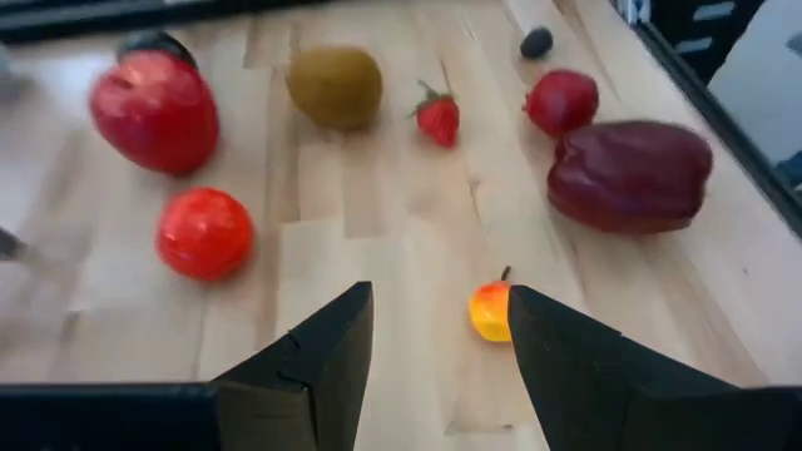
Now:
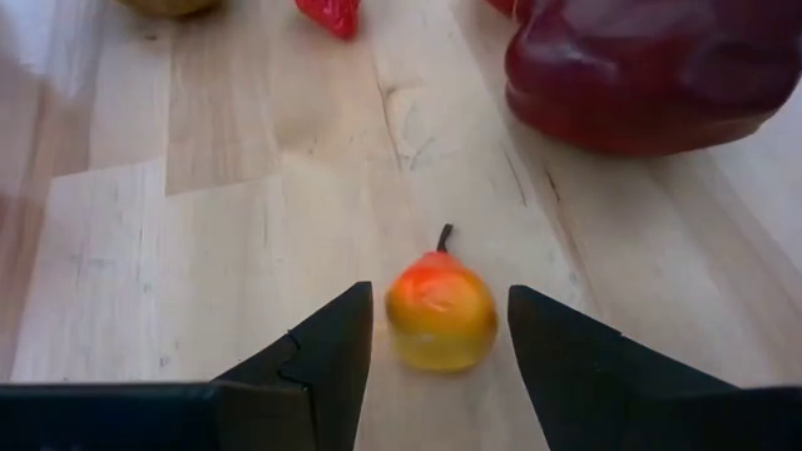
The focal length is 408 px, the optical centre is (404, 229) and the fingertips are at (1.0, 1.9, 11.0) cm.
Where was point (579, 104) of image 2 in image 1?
[588, 206]
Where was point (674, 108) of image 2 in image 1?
[639, 213]
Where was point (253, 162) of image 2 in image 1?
[394, 221]
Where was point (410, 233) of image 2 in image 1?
[487, 270]
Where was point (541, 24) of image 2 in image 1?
[568, 163]
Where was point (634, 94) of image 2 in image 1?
[618, 203]
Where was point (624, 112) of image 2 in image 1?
[613, 212]
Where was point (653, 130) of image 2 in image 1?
[630, 223]
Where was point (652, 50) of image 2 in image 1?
[625, 182]
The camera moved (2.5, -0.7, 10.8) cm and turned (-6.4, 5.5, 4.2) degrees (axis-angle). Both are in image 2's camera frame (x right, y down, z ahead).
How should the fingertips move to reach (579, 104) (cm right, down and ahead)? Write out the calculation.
In image 1: (588, 206)
Lens distortion: small
Corrected for the turn = (588, 206) rotated by (6.4, -5.5, -4.2) degrees = (541, 150)
Shift in y = 150 − 104 = 46 px
Pixels from centre = 150 − 229 = -79 px
Depth = (focal length × move down − pixels from centre × move ahead) ÷ shift = (408 × (-0.7) − (-79) × 10.8) ÷ 46 = (-285.6 − (-853.2)) ÷ 46 = 567.6 ÷ 46 = 12.3 cm
Right of the camera = (x − centre x) × depth ÷ focal length = (579 − 404) × 12.3 ÷ 408 = 5.3 cm
Down from the camera = (y − centre y) × depth ÷ focal length = (104 − 229) × 12.3 ÷ 408 = -3.8 cm
From the fingertips = (right, down, depth) − fingertips = (5.3, -3.8, 12.3) − (1.0, 1.9, 11.0) = (4.3, -5.7, 1.3) cm
Between the fingers? no
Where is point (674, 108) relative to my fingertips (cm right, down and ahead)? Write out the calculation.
In image 1: (639, 213)
Lens distortion: small
Corrected for the turn = (639, 213) rotated by (6.4, -5.5, -4.2) degrees = (589, 154)
Shift in x = 589 − 674 = -85 px
Pixels from centre = 589 − 404 = 185 px
Depth = (focal length × move right − pixels from centre × move ahead) ÷ shift = (408 × 2.5 − 185 × 10.8) ÷ (-85) = (1020 − 1998) ÷ (-85) = -978 ÷ (-85) = 11.5 cm
Right of the camera = (x − centre x) × depth ÷ focal length = (674 − 404) × 11.5 ÷ 408 = 7.6 cm
Down from the camera = (y − centre y) × depth ÷ focal length = (108 − 229) × 11.5 ÷ 408 = -3.4 cm
From the fingertips = (right, down, depth) − fingertips = (7.6, -3.4, 11.5) − (1.0, 1.9, 11.0) = (6.6, -5.3, 0.5) cm
Between the fingers? no
